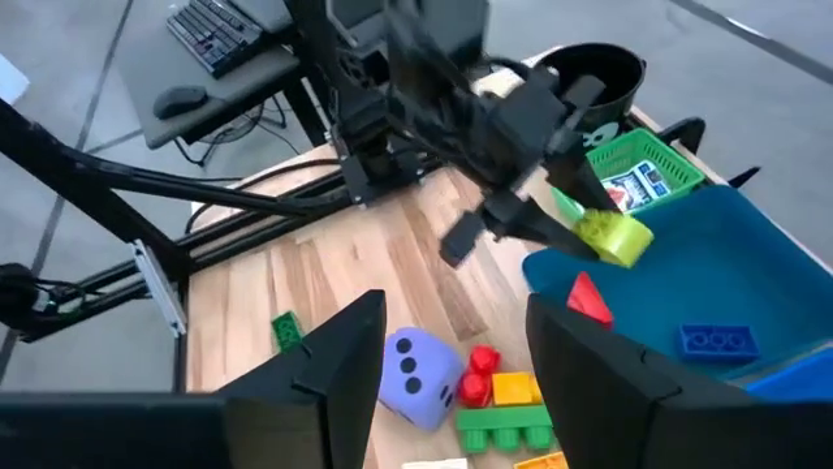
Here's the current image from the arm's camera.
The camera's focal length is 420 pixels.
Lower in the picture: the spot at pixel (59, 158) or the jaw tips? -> The jaw tips are lower in the picture.
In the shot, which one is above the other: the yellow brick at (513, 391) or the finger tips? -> In the shot, the finger tips are above the yellow brick at (513, 391).
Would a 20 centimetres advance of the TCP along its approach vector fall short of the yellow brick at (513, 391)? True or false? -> True
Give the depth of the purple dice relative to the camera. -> 42.4 centimetres, roughly.
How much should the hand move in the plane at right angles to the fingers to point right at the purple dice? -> Needs 0.6 centimetres left and 21.3 centimetres down to point at the purple dice.
